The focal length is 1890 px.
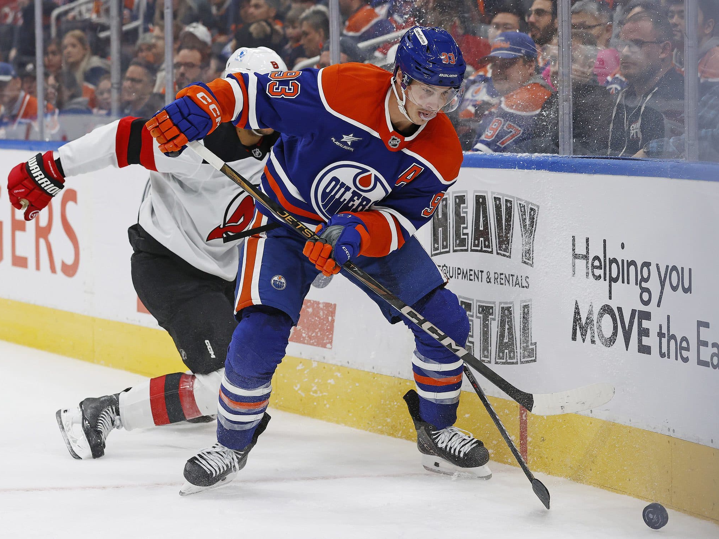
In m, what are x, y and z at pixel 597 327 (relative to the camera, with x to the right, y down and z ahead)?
(0.64, 0.16, 5.06)

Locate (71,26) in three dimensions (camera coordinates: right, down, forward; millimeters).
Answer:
(-1374, -1160, 9003)

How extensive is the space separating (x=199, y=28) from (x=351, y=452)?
108 inches

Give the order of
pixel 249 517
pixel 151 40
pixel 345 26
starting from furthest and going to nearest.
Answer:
pixel 151 40 → pixel 345 26 → pixel 249 517

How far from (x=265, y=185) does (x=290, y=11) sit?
2275mm

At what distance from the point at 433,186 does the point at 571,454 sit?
2.87 ft

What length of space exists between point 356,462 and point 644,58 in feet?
4.82

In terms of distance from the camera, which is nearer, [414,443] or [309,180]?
[309,180]

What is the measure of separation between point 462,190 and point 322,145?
1.03m

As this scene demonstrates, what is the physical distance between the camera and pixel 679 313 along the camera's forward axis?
4.62 metres

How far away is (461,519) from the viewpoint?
15.0ft

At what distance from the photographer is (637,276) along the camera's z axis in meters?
4.84

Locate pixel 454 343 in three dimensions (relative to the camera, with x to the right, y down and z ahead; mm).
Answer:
(251, 195, 4972)

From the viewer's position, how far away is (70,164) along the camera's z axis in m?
5.41

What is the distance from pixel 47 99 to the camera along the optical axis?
9230mm

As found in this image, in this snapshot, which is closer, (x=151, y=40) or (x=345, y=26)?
(x=345, y=26)

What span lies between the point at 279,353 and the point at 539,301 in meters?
0.90

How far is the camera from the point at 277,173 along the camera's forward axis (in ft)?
16.6

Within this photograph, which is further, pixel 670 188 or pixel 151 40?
pixel 151 40

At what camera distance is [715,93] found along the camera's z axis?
182 inches

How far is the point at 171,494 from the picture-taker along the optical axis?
16.0ft

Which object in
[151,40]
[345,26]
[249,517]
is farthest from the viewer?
[151,40]

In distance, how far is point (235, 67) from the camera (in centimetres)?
567
